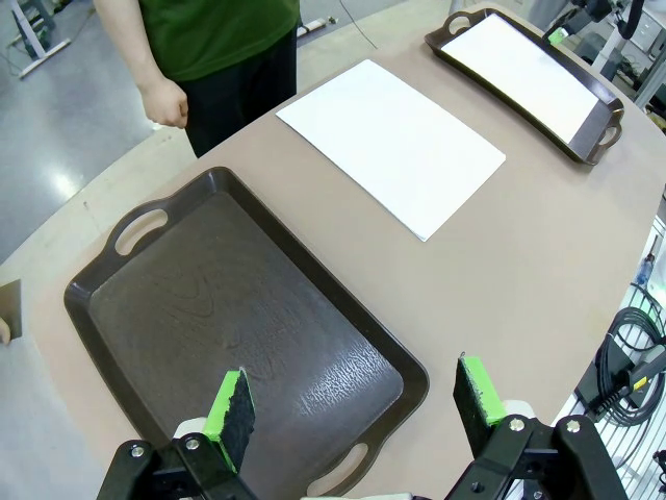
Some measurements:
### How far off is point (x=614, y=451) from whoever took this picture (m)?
about 0.483 m

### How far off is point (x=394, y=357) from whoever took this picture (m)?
about 0.405 m

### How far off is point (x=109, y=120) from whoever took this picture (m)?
about 1.623 m

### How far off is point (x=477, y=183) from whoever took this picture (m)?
about 0.517 m

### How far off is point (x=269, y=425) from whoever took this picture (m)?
about 0.378 m

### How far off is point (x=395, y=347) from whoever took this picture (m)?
about 0.400 m

